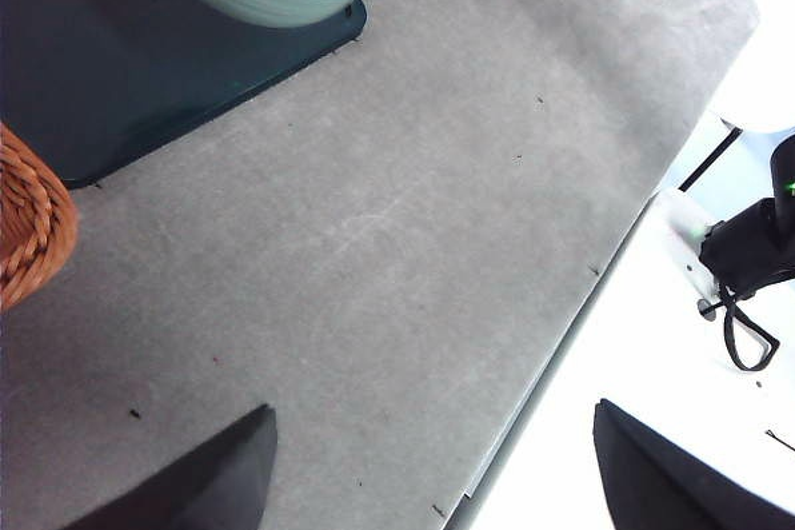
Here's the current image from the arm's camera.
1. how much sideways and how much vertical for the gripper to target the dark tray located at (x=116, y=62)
left: 0.185m, up: 0.062m
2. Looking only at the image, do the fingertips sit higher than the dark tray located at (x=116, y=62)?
no
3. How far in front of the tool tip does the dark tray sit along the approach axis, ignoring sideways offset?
approximately 0.265m
